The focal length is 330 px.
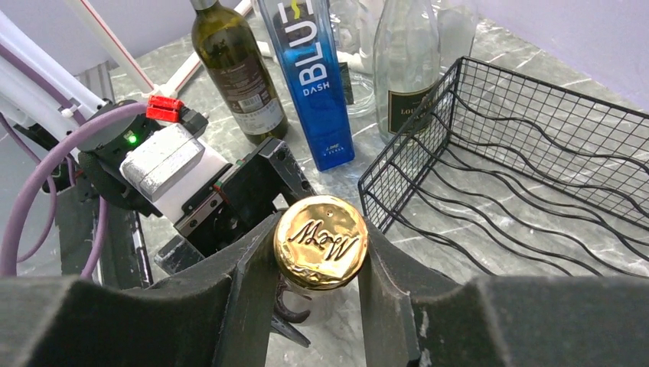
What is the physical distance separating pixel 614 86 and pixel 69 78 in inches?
26.82

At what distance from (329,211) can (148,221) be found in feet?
1.60

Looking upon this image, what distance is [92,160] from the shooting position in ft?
0.84

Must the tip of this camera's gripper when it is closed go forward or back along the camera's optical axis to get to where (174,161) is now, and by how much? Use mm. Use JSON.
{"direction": "forward", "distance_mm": 45}

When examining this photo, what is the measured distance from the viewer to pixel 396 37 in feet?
1.18

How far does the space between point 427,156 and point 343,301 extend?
0.23 metres

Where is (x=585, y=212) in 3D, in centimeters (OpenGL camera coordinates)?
(30.9, -3.7, -39.8)

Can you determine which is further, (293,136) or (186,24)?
(186,24)

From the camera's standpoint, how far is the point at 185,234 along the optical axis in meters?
0.23

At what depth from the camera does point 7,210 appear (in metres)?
0.56

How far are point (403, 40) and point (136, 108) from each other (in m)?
0.27

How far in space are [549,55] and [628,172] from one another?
0.24 metres

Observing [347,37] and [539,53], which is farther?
[539,53]

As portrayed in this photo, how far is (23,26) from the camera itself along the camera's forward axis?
0.65m

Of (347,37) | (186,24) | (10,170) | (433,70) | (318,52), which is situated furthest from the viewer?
(186,24)

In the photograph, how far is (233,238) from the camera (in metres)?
0.27

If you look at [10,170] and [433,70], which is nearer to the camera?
[433,70]

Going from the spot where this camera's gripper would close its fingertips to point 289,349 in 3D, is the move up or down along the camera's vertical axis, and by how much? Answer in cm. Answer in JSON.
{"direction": "down", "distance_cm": 17.1}

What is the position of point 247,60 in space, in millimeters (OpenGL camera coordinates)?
(-104, 153, -415)

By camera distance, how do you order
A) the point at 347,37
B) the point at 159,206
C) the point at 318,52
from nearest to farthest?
1. the point at 159,206
2. the point at 318,52
3. the point at 347,37

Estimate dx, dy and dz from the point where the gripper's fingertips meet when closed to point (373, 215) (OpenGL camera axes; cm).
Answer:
(6.1, -2.6, -28.4)

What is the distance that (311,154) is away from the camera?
469mm

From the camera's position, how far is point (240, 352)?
8.3 cm

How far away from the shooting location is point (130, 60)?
0.53 metres

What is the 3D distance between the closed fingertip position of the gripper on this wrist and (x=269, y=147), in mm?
126

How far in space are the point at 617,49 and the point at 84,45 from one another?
0.98 metres

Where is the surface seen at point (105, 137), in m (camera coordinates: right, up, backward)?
(-0.164, 0.033, -0.240)
